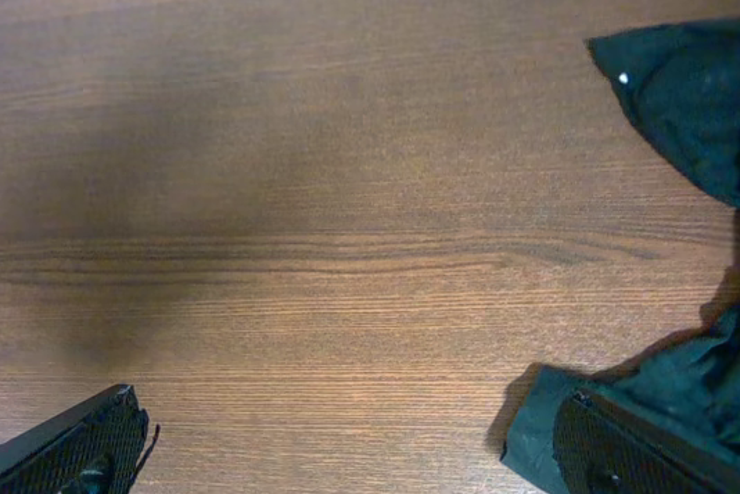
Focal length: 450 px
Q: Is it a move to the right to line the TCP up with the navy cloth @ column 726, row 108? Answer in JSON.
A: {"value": true}
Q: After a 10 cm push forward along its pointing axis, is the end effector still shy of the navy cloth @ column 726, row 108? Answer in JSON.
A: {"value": true}
